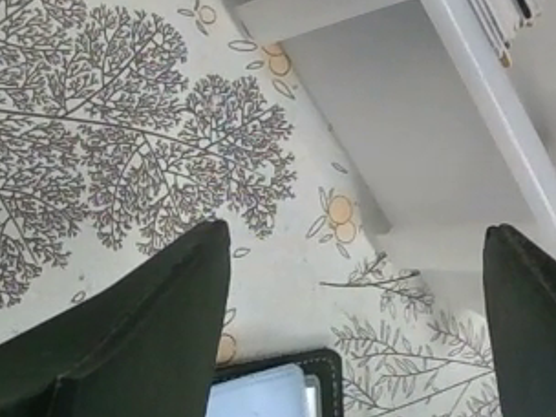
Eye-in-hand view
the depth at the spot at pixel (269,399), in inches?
9
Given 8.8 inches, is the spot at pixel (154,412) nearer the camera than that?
yes
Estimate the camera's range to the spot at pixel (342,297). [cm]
26
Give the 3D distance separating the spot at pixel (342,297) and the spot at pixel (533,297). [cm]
16
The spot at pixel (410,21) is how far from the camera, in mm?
201
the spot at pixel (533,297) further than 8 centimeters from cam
yes
